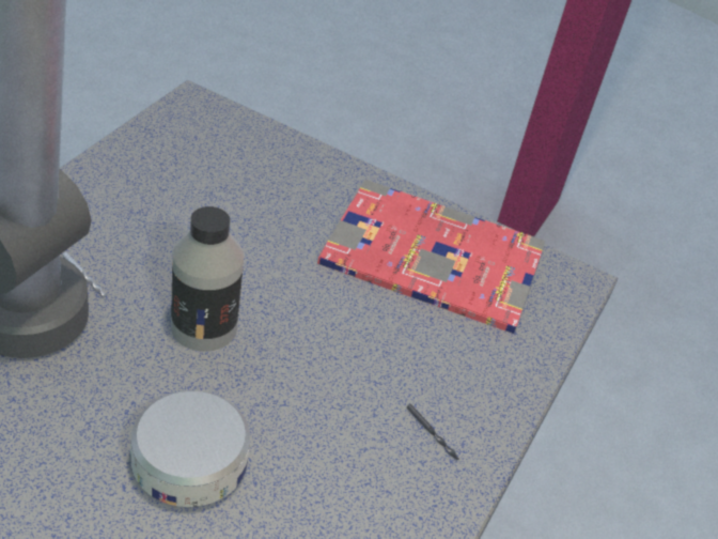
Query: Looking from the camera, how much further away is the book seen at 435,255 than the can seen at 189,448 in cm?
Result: 22.9
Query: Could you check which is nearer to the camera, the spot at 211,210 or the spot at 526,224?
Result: spot at 211,210
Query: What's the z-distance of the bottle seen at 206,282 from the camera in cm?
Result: 76.9
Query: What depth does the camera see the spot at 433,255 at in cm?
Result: 93.8
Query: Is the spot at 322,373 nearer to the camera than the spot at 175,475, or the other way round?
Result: spot at 175,475
